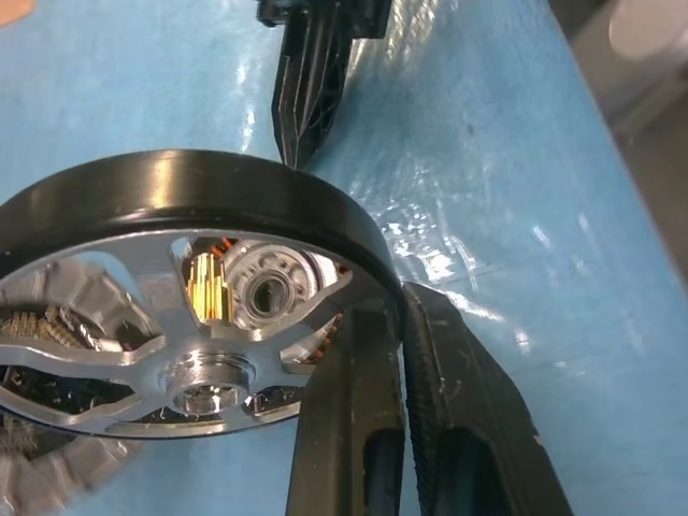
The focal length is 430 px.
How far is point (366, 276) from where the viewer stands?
8.4 cm

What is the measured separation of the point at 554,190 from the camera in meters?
0.17

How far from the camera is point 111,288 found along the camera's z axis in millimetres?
96

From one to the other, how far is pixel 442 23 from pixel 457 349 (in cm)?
20.0

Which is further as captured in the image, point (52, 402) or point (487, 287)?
point (487, 287)

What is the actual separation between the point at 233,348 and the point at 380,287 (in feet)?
0.12

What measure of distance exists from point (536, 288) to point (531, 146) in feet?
0.21

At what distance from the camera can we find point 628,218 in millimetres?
165

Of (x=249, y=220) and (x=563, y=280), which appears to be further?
(x=563, y=280)

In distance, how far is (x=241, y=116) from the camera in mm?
231

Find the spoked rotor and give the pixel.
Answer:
(187, 290)

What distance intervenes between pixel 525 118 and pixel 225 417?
0.564 feet

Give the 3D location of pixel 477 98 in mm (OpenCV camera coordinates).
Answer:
(61, -76, 197)

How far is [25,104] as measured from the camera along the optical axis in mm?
278

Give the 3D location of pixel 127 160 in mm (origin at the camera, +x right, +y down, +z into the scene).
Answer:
(-38, -17, 72)

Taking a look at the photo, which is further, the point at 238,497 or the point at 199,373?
the point at 238,497

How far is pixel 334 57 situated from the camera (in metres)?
0.18

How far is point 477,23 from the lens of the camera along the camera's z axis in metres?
0.21
